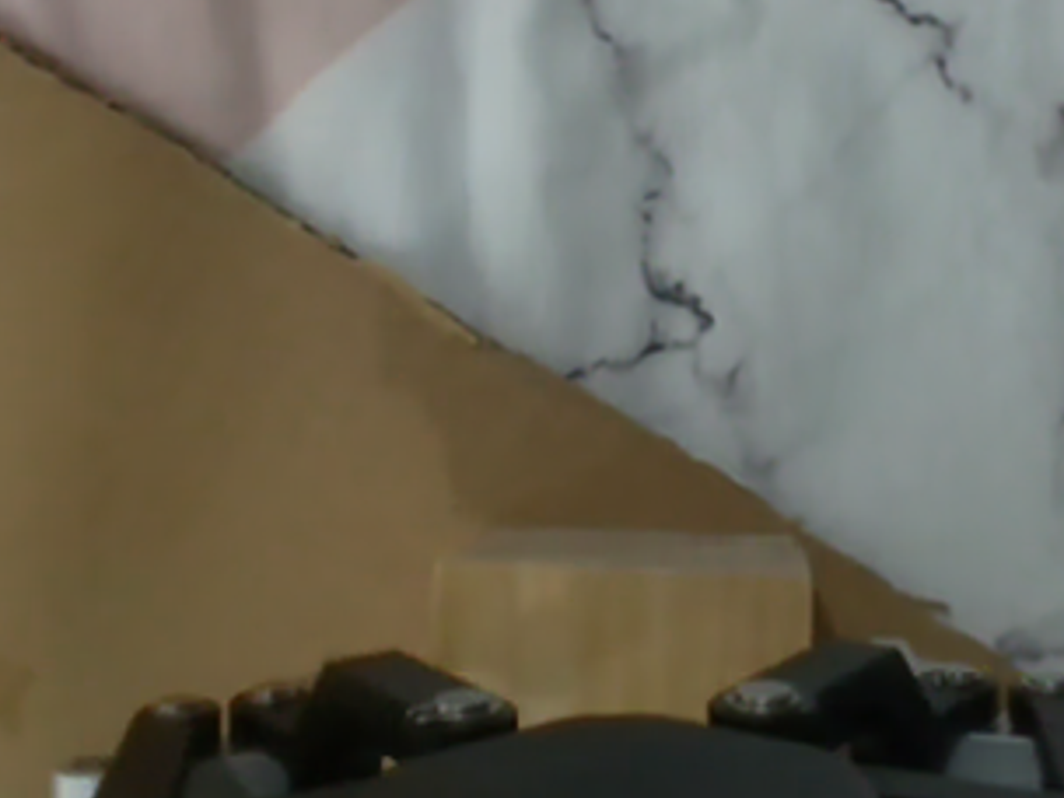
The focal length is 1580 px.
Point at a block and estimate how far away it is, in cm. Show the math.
Pixel: (596, 621)
Edges: (435, 628), (810, 628)
Span in the image = 810 − 435 = 375 px
Real span ≈ 5.7 cm
Distance = focal length × real span ÷ span in the image = 1580 × 5.7 ÷ 375 = 24.0 cm
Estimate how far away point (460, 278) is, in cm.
31.3
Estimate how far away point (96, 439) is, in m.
0.307
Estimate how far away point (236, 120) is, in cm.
31.8
